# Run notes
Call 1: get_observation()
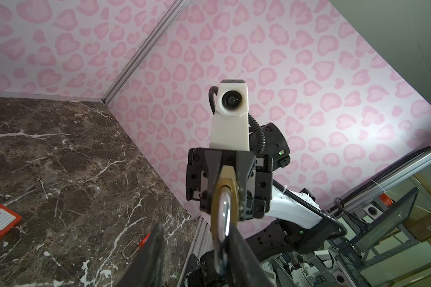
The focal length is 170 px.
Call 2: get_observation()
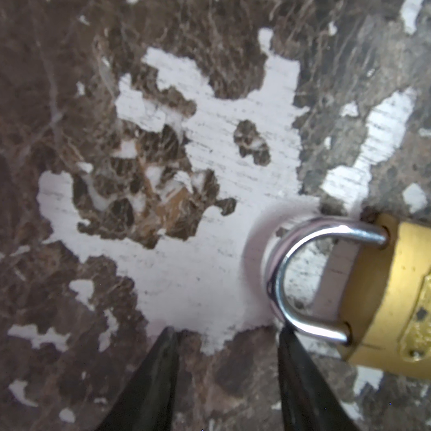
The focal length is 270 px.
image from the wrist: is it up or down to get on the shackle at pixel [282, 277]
Up
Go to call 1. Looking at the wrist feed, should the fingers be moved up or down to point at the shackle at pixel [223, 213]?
Up
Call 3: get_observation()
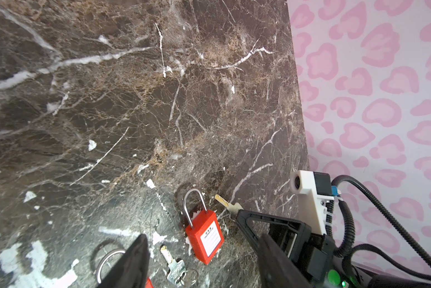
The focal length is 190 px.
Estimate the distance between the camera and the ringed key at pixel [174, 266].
9 inches
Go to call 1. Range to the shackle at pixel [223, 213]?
4 inches
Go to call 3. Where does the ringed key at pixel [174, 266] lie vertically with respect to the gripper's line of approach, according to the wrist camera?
Down by 5 inches
